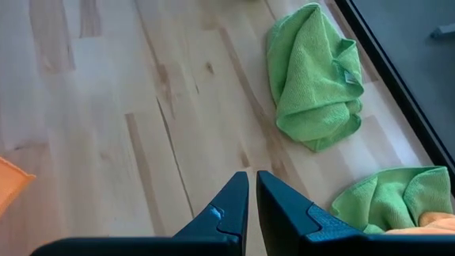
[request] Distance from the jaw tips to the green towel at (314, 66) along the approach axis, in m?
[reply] Approximately 0.268m.
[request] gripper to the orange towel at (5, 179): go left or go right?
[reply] Left.
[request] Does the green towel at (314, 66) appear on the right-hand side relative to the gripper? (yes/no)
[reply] Yes.
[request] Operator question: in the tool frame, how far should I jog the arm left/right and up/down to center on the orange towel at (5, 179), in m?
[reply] Left: 0.222m; down: 0.060m.
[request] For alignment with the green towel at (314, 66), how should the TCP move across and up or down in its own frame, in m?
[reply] Right: 0.101m; up: 0.029m.
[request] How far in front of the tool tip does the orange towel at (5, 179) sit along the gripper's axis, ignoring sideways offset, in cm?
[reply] Approximately 11.2cm.
